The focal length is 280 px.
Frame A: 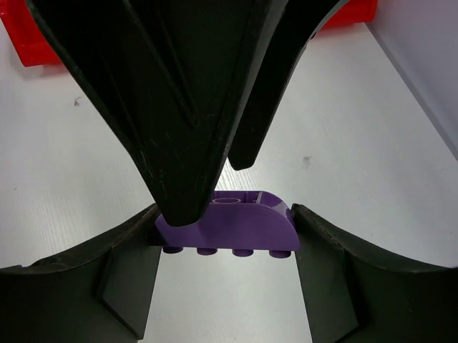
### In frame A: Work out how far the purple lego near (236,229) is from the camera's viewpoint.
Depth: 0.114 meters.

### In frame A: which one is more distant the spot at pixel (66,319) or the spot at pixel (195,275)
The spot at pixel (195,275) is the farther one.

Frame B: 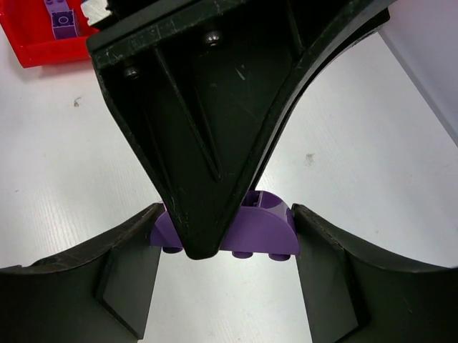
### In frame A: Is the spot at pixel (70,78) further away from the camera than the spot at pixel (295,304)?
yes

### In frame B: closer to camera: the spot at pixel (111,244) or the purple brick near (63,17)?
I'd say the spot at pixel (111,244).

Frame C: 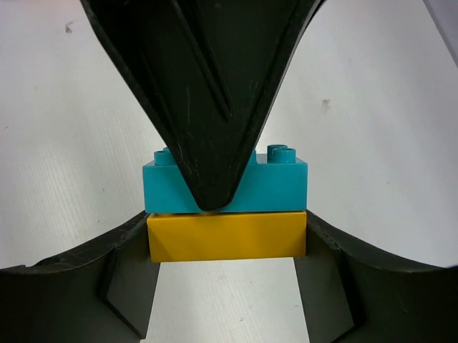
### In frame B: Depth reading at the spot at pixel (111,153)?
0.392 meters or so.

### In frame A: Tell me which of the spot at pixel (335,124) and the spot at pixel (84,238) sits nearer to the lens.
Should be the spot at pixel (84,238).

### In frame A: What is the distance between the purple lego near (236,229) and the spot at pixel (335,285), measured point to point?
Looks like 0.043 meters.

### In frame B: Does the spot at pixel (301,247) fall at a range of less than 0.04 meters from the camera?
no

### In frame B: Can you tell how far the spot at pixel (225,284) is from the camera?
Somewhere near 0.349 meters.

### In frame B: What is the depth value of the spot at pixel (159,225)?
Roughly 0.112 meters.

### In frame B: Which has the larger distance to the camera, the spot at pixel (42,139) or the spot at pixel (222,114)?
The spot at pixel (42,139), by depth.

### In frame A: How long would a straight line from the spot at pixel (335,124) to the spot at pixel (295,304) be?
~0.284 meters

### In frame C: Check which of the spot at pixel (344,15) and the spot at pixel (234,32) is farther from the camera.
It would be the spot at pixel (344,15).

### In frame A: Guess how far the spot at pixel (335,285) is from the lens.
About 0.084 meters from the camera.

